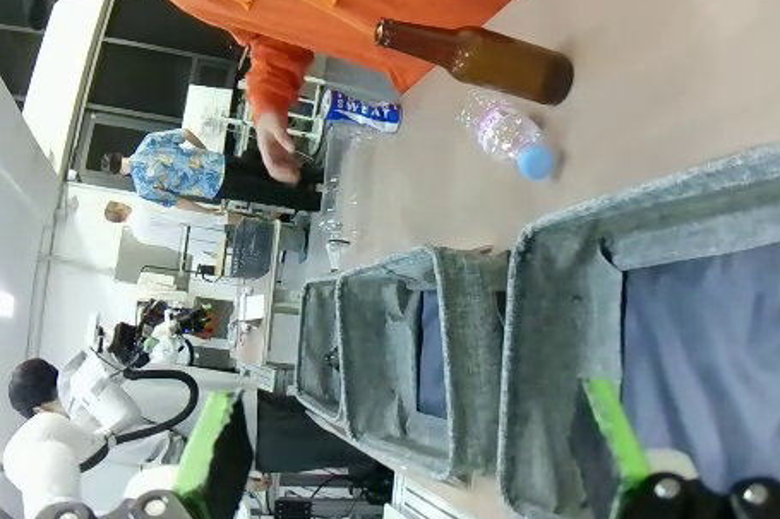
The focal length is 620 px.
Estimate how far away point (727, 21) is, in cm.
38.9
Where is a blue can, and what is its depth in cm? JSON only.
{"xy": [338, 107], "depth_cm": 102.4}
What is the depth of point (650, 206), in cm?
38.1
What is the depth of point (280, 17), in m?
0.888
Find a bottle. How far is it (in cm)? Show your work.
Position in the image: (487, 59)
Edge pixels: (377, 25), (570, 85)
Size in the image = sqrt((570 - 377)**2 + (85 - 25)**2) = 202 px
Physical size ~ 19.3 cm
Distance from the camera = focal length * physical size / size in the image = 620 * 19.3 / 202 = 59.2 cm
